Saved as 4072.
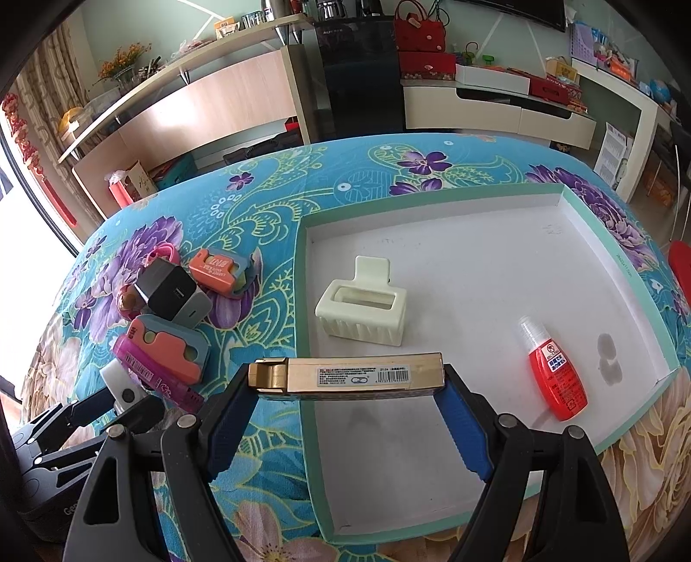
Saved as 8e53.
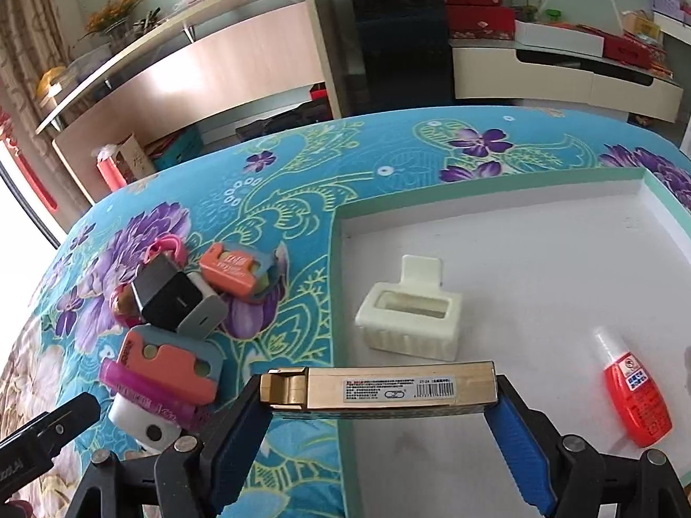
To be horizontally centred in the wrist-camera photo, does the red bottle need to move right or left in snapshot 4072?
left
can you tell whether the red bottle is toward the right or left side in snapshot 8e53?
right
